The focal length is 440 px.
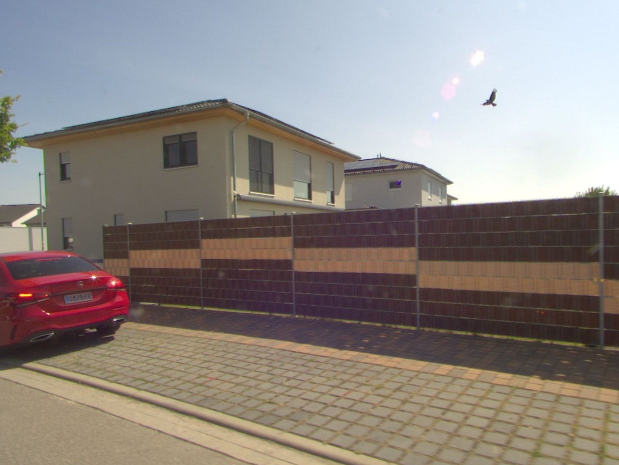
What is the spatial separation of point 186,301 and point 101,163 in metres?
11.6

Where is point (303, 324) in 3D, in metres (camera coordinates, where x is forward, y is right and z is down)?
(7.53, -0.09, 1.51)

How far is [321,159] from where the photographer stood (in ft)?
73.3

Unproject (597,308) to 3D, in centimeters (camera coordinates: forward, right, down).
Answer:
(509, 359, 91)

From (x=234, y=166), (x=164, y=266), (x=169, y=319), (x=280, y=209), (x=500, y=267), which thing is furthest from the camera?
(x=280, y=209)

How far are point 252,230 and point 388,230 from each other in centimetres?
303

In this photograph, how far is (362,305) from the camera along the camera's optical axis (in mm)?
7297

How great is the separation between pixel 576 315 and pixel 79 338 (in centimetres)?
755

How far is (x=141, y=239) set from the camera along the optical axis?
10.9m

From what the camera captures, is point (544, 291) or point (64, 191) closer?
point (544, 291)

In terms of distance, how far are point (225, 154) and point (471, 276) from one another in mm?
11718

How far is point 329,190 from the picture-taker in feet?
76.3

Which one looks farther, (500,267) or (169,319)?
(169,319)

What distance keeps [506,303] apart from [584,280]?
3.34 feet

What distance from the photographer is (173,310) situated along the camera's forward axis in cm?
962

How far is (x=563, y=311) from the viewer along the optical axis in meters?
5.34

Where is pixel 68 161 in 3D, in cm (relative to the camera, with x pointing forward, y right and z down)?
(2034, -1036, -293)

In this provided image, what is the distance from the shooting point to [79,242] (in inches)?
782

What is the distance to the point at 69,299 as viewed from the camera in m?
6.66

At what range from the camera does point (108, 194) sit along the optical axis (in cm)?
1902

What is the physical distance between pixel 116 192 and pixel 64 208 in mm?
3226

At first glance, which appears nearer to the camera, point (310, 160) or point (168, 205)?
point (168, 205)

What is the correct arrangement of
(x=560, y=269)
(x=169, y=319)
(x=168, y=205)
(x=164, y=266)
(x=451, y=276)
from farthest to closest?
(x=168, y=205), (x=164, y=266), (x=169, y=319), (x=451, y=276), (x=560, y=269)
